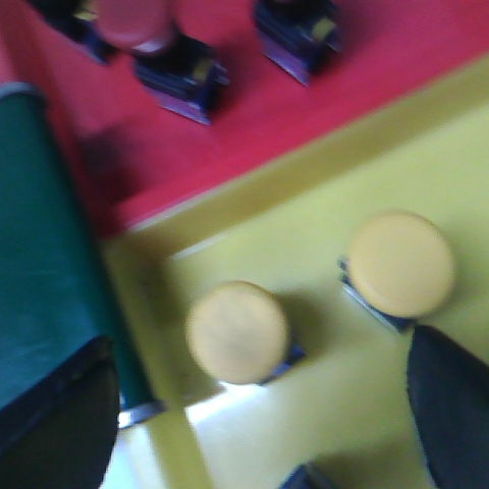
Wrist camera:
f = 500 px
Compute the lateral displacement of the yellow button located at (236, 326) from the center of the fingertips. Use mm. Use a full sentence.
The horizontal offset in the image from the tool tip to the yellow button located at (236, 326) is 11 millimeters to the left.
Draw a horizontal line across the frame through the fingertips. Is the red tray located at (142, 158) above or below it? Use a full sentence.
In the frame, the red tray located at (142, 158) is above the fingertips.
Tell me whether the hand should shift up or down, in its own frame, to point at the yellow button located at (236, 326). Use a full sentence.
In the gripper's frame, pointing straight at the yellow button located at (236, 326) requires the gripper to move down.
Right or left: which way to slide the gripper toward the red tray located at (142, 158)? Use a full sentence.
Measured against the claw, the red tray located at (142, 158) lies left.
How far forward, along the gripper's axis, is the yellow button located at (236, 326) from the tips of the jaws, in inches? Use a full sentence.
Only counting the approach direction, the yellow button located at (236, 326) is forward of the fingertip plane by 2.6 inches.
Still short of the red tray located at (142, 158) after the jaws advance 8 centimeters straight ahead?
Yes
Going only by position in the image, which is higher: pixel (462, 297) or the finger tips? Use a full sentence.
In the image, pixel (462, 297) appears higher than the finger tips.
